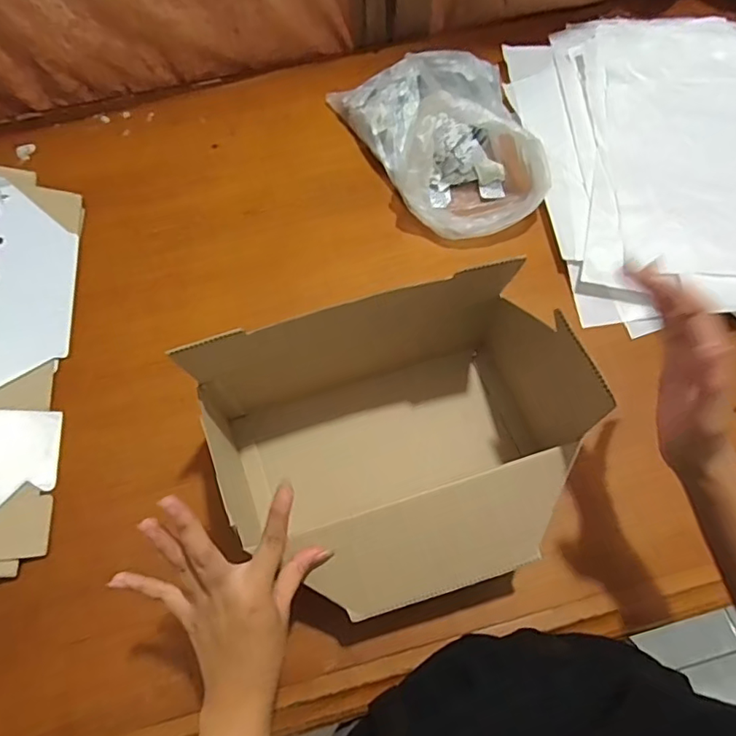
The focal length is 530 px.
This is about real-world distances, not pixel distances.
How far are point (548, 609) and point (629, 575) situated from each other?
8.3 cm

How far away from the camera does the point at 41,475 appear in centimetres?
52.2

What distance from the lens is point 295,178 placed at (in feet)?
2.170

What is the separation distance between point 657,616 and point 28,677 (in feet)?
1.807

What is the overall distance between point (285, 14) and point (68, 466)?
587 mm

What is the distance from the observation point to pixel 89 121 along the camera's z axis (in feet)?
2.305

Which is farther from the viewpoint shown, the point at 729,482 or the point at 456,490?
the point at 456,490

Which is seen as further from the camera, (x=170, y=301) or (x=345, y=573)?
(x=170, y=301)

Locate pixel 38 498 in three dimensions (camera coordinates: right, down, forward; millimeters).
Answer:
(-315, 125, 512)

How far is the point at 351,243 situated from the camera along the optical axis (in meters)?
0.622

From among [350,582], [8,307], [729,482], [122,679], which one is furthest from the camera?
[8,307]

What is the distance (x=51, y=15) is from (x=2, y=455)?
472 mm

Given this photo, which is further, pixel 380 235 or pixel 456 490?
pixel 380 235

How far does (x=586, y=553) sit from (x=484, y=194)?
411 millimetres

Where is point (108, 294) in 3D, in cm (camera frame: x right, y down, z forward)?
(-29.2, -8.2, 60.1)

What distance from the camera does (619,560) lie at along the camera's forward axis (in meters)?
0.487

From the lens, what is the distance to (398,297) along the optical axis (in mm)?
572

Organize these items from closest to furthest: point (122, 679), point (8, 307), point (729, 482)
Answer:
point (729, 482) < point (122, 679) < point (8, 307)

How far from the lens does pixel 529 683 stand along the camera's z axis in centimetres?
32.4

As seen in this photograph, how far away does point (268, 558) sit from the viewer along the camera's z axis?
1.162 ft

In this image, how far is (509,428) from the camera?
526 millimetres

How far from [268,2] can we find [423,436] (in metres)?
0.545

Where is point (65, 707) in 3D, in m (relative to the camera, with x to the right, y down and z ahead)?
(-0.260, 0.291, 0.458)
